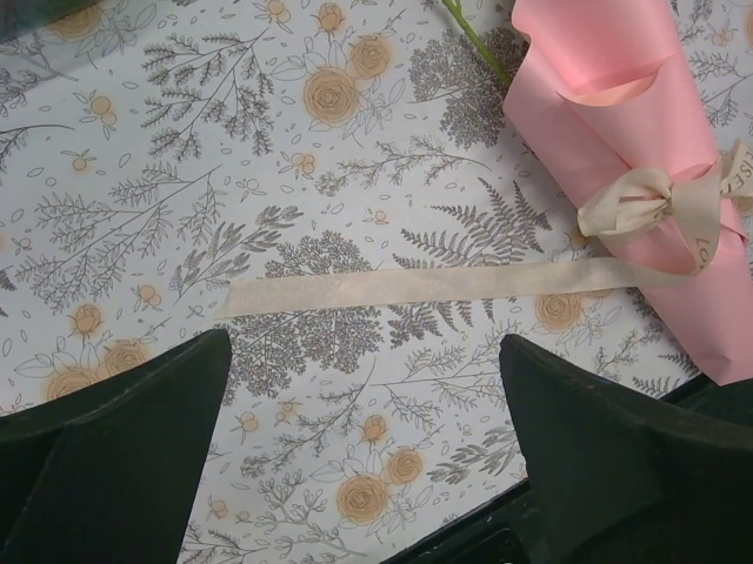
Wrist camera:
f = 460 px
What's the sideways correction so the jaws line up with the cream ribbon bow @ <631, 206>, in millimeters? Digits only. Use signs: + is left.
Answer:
-168
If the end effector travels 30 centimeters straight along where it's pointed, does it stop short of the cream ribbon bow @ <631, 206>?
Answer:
Nope.
